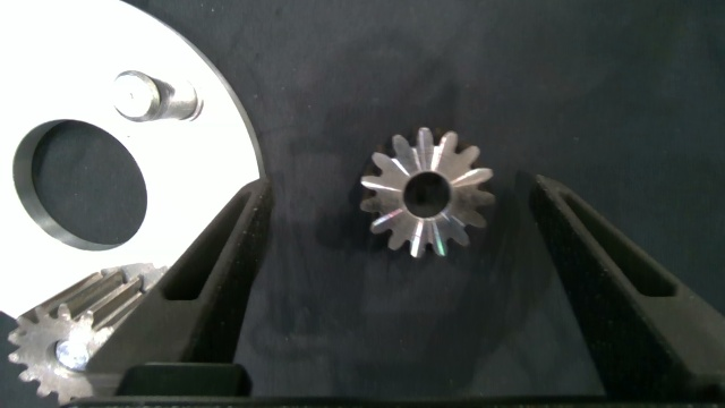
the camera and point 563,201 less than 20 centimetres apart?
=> Yes
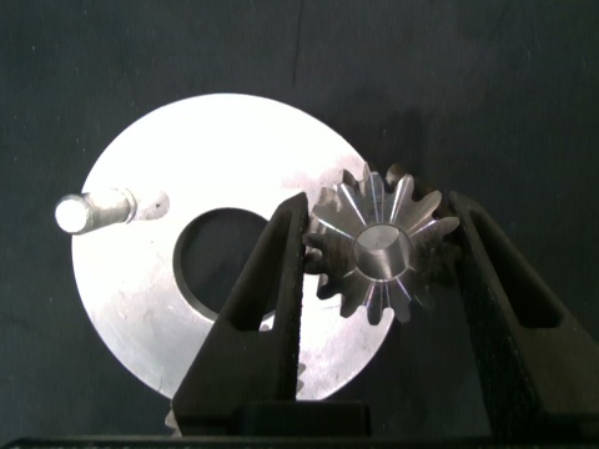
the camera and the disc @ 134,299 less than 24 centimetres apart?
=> Yes
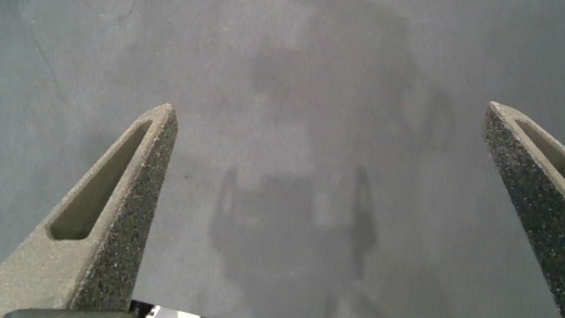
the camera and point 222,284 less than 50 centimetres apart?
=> Yes
